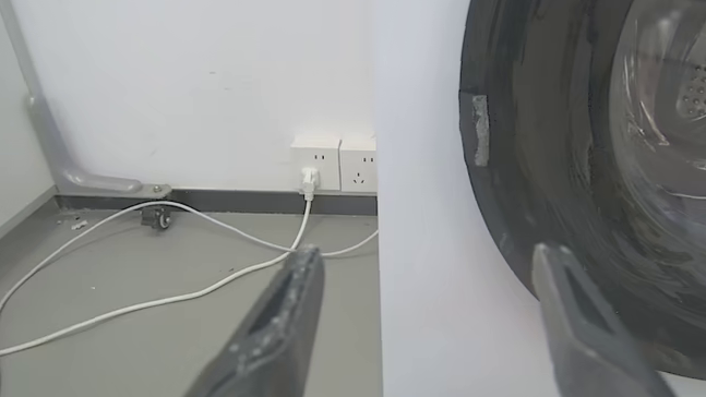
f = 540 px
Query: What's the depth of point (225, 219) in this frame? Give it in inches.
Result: 47.1 inches or so.
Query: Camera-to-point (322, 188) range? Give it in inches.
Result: The camera is 44.1 inches from point (322, 188).
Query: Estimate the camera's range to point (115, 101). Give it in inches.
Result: Roughly 43.7 inches.
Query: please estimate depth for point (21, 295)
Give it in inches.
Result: Estimated at 39.8 inches.
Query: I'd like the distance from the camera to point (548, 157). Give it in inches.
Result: 13.5 inches.
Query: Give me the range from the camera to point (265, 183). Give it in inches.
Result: I'd say 46.2 inches.
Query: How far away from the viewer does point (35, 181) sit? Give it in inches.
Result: Approximately 44.0 inches.
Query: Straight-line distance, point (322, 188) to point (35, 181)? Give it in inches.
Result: ~21.2 inches
